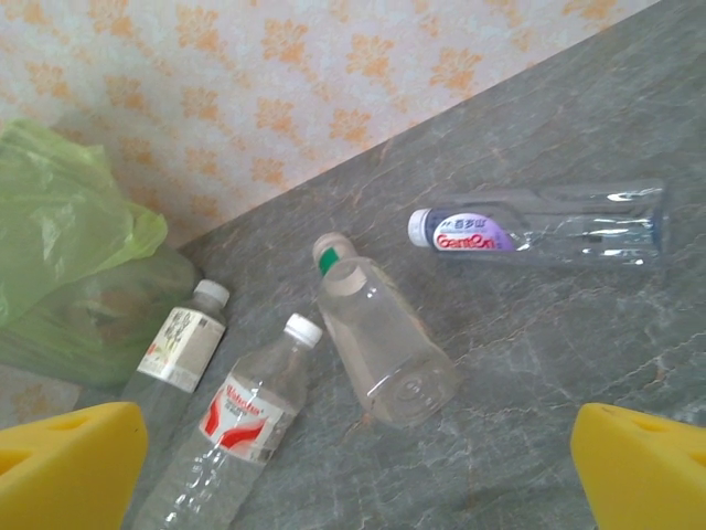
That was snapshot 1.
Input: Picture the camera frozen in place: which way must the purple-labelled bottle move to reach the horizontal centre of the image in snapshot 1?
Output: Left
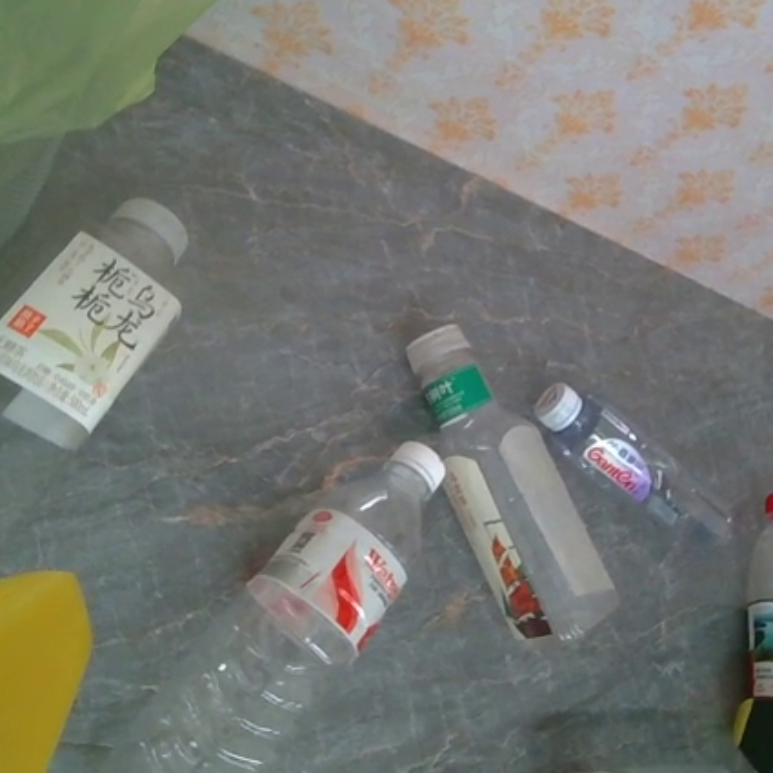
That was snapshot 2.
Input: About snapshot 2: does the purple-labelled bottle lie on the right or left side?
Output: Right
